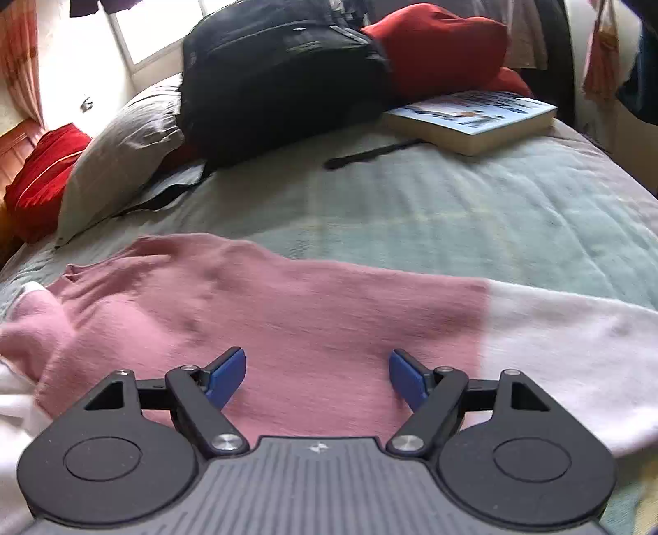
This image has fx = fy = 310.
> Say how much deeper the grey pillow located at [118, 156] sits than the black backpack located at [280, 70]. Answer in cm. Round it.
It's 16 centimetres deeper.
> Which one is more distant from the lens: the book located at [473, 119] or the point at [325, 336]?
That's the book located at [473, 119].
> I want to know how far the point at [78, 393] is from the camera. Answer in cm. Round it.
16 centimetres, roughly.
